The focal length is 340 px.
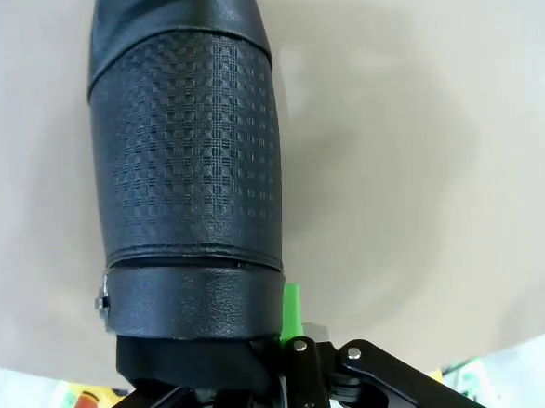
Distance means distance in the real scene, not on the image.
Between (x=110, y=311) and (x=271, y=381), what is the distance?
5.7 cm

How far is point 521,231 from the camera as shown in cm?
19.2

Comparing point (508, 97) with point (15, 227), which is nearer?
point (508, 97)

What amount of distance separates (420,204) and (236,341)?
5.43 inches

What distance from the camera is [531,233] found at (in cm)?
19.3

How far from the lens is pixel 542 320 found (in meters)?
0.234

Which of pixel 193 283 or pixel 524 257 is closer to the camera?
pixel 193 283

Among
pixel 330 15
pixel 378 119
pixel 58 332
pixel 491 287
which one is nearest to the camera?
pixel 330 15

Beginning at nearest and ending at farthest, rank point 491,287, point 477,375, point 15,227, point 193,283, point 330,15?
point 193,283 → point 330,15 → point 15,227 → point 491,287 → point 477,375

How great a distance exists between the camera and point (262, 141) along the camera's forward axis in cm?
10.7

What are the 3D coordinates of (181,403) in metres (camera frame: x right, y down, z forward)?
(-0.028, 0.061, 0.089)

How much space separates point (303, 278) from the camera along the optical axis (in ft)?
0.673

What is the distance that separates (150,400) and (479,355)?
11.48 inches

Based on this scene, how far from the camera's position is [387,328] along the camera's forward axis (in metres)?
0.226

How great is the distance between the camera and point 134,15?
0.318ft

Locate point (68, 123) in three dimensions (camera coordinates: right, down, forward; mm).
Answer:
(-114, -46, 162)

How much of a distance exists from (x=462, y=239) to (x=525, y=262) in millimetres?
74

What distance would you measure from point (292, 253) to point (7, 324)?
0.279 meters

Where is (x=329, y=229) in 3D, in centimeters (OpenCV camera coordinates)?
(3.3, 1.4, 19.0)

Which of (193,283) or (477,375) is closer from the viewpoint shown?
(193,283)

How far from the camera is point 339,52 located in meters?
0.149

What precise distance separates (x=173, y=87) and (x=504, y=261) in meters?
0.238

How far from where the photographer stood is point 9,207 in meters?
0.184
